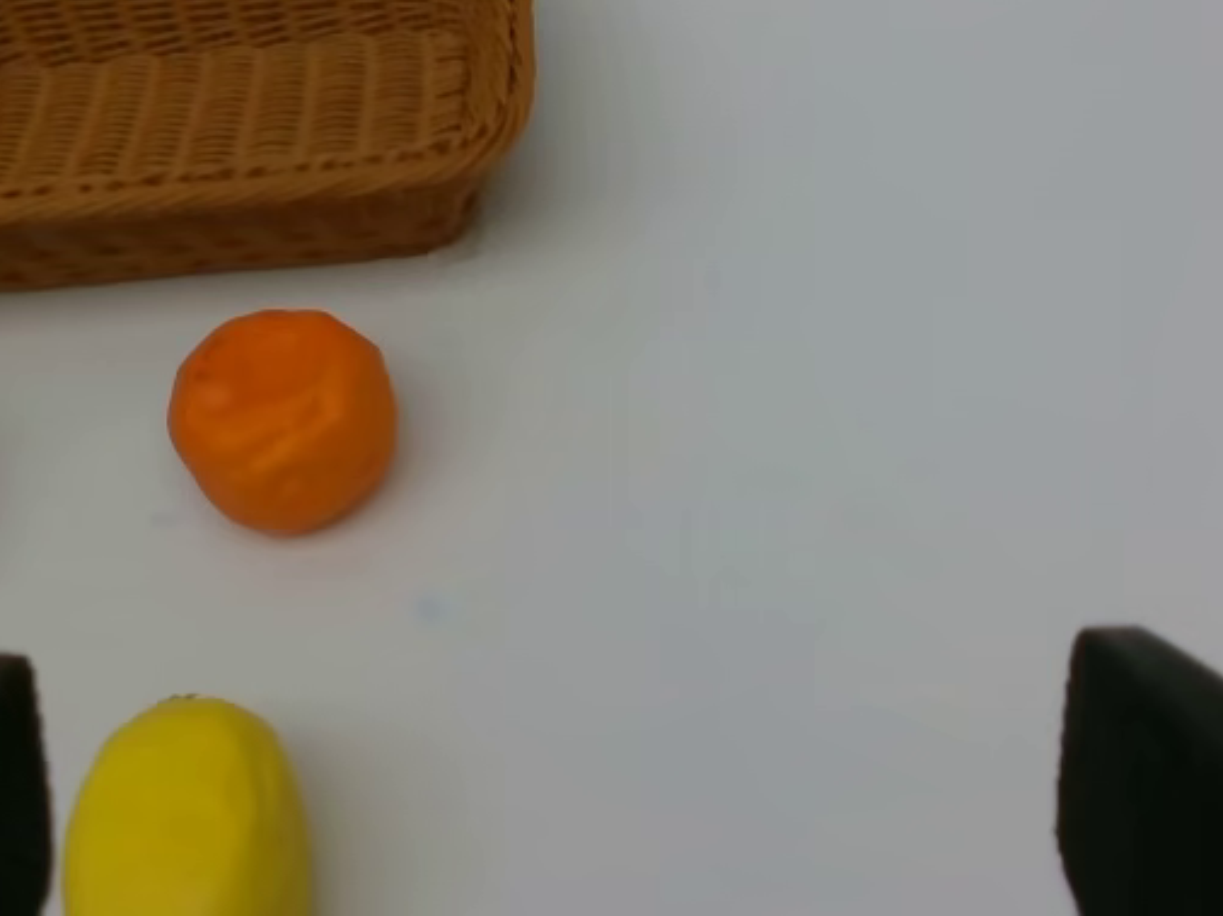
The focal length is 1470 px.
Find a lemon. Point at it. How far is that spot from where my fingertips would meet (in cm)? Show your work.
Where the fingertips would meet: pixel (540, 704), depth ≈ 12.0 cm
Lemon: pixel (184, 820), depth ≈ 34.9 cm
Ahead = object depth - fingertip depth = 34.9 - 12.0 = 22.9 cm
Right of the fingertips ≈ -7.9 cm
Down from the fingertips ≈ 8.4 cm
Total distance = √(ahead² + right² + down²) = √(22.9² + (-7.9)² + 8.4²) = 25.6 cm
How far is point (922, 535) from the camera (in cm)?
45.2
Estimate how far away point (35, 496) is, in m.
0.501
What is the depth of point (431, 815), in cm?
40.6
